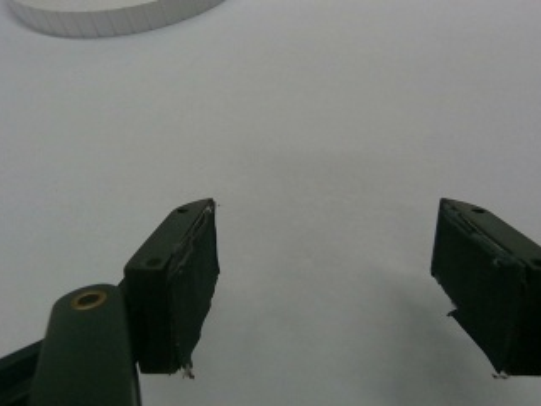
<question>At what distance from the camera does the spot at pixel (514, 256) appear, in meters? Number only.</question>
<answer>0.066</answer>
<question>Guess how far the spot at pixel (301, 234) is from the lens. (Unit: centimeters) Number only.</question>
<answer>13.7</answer>
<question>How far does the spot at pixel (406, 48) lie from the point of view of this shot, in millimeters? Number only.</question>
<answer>196</answer>
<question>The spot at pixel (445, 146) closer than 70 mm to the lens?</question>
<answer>no</answer>
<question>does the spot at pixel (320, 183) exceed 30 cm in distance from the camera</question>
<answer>no</answer>
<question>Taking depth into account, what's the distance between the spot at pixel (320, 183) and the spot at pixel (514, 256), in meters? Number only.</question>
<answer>0.089</answer>
